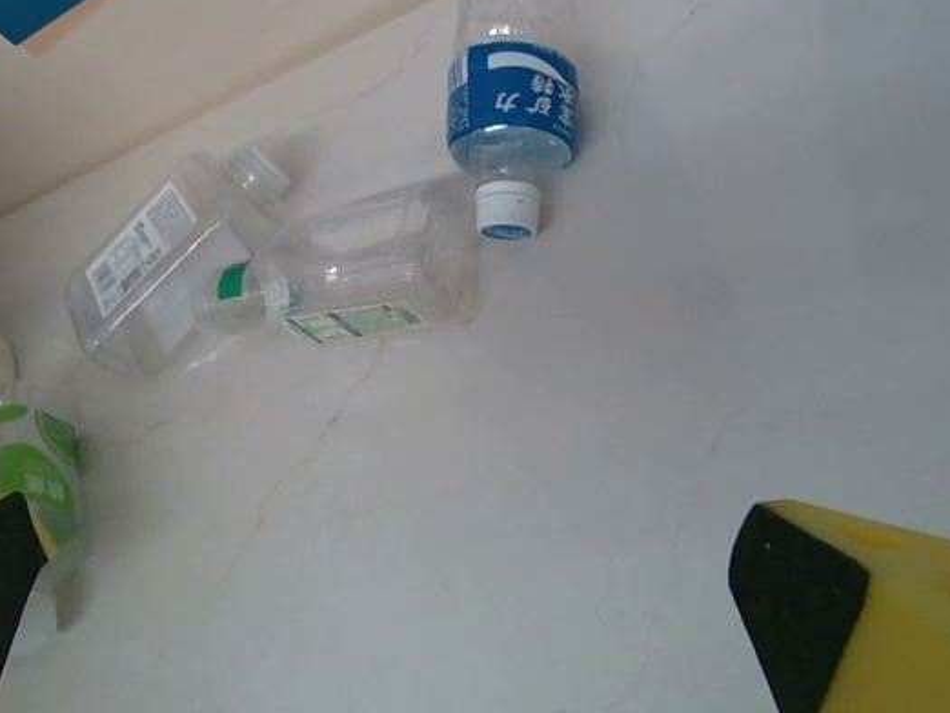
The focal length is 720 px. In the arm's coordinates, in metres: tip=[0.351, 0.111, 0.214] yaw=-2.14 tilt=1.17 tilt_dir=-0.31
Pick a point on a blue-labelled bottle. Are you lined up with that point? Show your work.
Blue-labelled bottle: pixel (512, 75)
Where the gripper would land, going straight down: (700, 688)
Gap right in the picture: about -0.011 m
Gap up in the picture: about 0.248 m
Picture right, in the arm's axes = (cos(yaw), sin(yaw)) = (cos(-2.14), sin(-2.14)) = (-0.539, -0.842)
Picture up, in the arm's axes = (-sin(yaw), cos(yaw)) = (0.842, -0.539)
Move = gap right * picture right + gap up * picture up = -0.011 * (-0.539, -0.842) + 0.248 * (0.842, -0.539) = (0.215, -0.124) m
Target = tip + move = (0.351, 0.111) + (0.215, -0.124) = (0.566, -0.013) m
Distance to move = sqrt(0.215^2 + (-0.124)^2) = 0.248 m
Lined up (within 0.02 m)? 0.248 >= 0.02, so no
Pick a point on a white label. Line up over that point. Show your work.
White label: pixel (164, 220)
Where the gripper would land, going straight down: (700, 688)
Gap right in the picture: about -0.250 m
Gap up in the picture: about 0.269 m
Picture right, in the arm's axes = (cos(yaw), sin(yaw)) = (cos(-2.14), sin(-2.14)) = (-0.539, -0.842)
Picture up, in the arm's axes = (-sin(yaw), cos(yaw)) = (0.842, -0.539)
Move = gap right * picture right + gap up * picture up = -0.250 * (-0.539, -0.842) + 0.269 * (0.842, -0.539) = (0.361, 0.066) m
Target = tip + move = (0.351, 0.111) + (0.361, 0.066) = (0.712, 0.177) m
Distance to move = sqrt(0.361^2 + 0.066^2) = 0.367 m
Lined up to begin with (within 0.02 m)? 0.367 >= 0.02, so no
